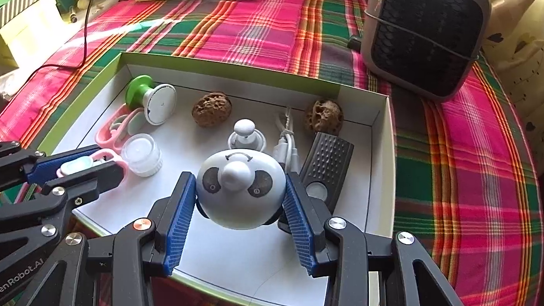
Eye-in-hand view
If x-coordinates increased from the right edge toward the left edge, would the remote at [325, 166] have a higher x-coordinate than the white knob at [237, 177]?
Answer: no
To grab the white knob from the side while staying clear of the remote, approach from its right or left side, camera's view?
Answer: left
